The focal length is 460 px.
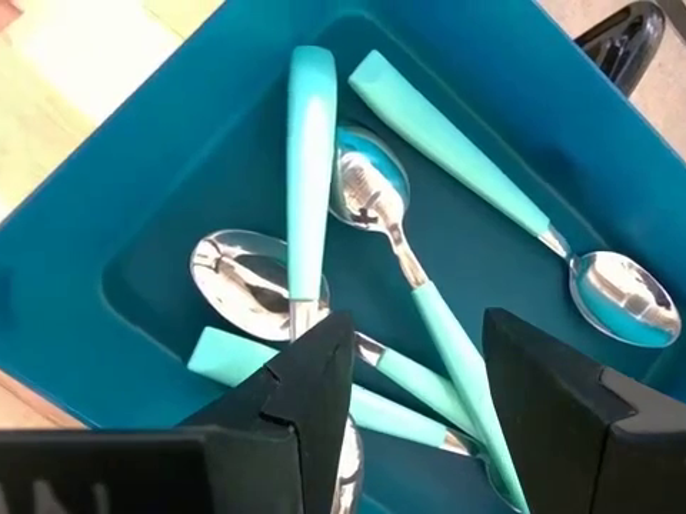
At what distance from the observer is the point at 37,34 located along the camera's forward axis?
0.190 m

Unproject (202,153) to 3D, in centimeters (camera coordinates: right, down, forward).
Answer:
(-5.6, -4.2, 19.3)

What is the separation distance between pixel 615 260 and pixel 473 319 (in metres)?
0.074

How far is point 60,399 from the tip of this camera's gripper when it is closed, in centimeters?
9.8

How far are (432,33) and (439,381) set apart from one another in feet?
0.490

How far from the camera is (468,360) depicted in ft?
0.630

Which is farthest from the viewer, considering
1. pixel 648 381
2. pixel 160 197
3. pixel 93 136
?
pixel 648 381

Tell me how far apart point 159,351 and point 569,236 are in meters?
0.192

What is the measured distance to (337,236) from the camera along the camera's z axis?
20.4 centimetres

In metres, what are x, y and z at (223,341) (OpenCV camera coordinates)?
(-0.045, 0.033, 0.184)

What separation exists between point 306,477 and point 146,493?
32 millimetres

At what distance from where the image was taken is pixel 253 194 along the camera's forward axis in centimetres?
19.9

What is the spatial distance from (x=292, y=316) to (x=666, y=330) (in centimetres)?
17.9

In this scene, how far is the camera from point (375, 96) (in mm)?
190

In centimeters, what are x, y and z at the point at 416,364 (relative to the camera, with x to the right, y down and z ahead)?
(3.2, 4.6, 19.8)

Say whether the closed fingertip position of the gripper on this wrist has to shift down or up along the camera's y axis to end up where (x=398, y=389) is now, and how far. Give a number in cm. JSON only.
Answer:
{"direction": "down", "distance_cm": 4.1}

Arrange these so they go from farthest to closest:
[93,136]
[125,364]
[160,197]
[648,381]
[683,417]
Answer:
[648,381] → [160,197] → [125,364] → [93,136] → [683,417]

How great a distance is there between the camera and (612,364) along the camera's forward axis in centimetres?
22.6

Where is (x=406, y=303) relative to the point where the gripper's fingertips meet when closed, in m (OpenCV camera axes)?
(0.008, 0.003, 0.101)

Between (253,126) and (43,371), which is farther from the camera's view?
(253,126)

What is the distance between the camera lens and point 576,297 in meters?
0.217

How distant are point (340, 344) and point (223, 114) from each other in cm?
13.6

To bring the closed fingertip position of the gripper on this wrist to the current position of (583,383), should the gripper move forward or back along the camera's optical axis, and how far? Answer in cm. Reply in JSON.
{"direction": "back", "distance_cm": 4.0}

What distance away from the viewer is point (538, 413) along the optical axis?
0.077m

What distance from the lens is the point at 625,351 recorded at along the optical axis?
226 mm

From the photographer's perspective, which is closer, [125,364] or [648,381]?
[125,364]

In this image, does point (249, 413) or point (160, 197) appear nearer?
point (249, 413)
